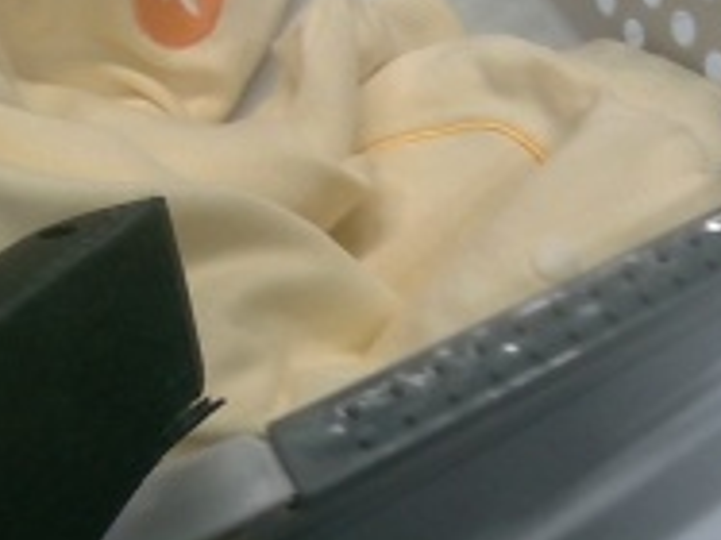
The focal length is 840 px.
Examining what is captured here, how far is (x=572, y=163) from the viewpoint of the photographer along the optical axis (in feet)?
0.50

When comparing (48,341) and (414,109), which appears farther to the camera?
(414,109)

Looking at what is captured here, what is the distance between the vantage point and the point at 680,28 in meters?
0.20

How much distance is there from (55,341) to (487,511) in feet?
0.43

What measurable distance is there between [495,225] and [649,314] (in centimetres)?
4.2

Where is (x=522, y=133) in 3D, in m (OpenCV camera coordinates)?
(0.036, -0.030, 0.184)

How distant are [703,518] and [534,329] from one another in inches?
3.91

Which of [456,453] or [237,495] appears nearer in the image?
[237,495]

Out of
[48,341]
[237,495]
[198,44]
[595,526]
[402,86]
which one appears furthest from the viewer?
[198,44]

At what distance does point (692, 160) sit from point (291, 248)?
7.9cm

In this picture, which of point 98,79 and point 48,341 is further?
point 98,79

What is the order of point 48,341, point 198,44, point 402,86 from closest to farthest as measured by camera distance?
point 48,341 < point 402,86 < point 198,44

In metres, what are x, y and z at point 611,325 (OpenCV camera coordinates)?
(0.035, 0.008, 0.112)

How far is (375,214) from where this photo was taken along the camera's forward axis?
0.18 m

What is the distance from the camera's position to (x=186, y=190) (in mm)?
139

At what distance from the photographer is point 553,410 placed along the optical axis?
193 millimetres

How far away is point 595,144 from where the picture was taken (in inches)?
6.14

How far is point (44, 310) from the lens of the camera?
0.234 ft

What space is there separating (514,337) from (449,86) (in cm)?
10.1

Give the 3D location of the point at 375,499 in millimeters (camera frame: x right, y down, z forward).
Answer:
(4, 50, 183)

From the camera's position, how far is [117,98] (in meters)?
0.22

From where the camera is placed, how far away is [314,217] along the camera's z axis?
0.548ft

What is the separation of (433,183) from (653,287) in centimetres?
7.6
